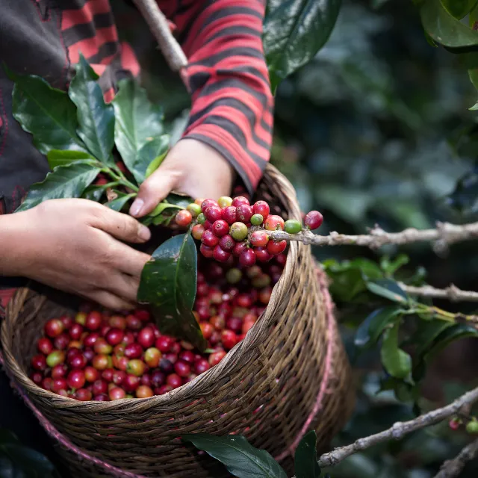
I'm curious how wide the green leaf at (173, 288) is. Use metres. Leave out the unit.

0.06

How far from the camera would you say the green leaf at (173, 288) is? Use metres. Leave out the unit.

0.84

